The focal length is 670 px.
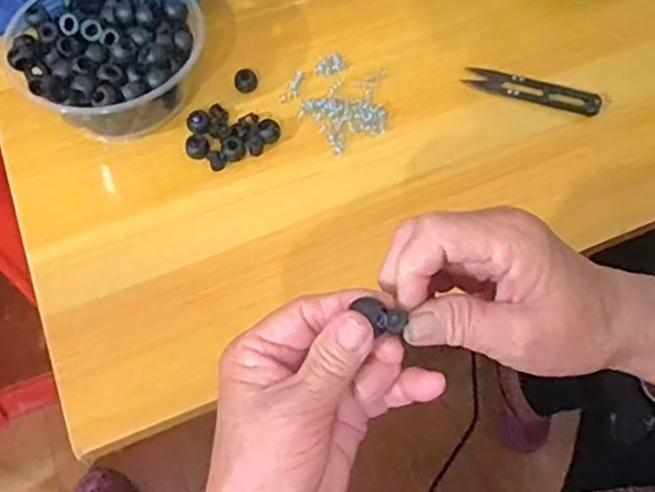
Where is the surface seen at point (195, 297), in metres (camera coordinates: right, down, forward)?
(-0.086, 0.034, 0.440)

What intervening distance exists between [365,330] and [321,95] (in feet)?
0.926

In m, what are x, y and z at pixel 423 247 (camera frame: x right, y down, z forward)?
(0.039, 0.001, 0.273)

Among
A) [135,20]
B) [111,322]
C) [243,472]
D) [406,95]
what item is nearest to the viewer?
[243,472]

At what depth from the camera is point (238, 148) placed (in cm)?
47.9

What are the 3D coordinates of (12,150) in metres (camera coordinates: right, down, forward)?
(-0.231, -0.070, 0.494)

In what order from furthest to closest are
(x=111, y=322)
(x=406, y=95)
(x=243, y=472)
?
1. (x=406, y=95)
2. (x=111, y=322)
3. (x=243, y=472)

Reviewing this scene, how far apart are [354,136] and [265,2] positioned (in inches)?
6.52

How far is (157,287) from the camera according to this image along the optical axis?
0.440 meters

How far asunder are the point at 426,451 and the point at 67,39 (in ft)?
2.157

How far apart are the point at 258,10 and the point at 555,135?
0.261 metres

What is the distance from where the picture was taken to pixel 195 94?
1.685 ft

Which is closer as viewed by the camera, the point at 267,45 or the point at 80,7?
the point at 80,7

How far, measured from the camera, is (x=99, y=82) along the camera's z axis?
444 mm

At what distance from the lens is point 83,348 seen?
1.353 ft

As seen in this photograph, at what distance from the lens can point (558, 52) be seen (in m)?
0.539

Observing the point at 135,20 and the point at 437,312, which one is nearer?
the point at 437,312

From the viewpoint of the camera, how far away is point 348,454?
30.4 centimetres

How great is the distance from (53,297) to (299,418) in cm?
23.0

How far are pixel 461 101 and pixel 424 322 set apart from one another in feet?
0.907

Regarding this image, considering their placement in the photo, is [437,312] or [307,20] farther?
[307,20]

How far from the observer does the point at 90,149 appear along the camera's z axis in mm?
498

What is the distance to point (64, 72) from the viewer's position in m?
0.453
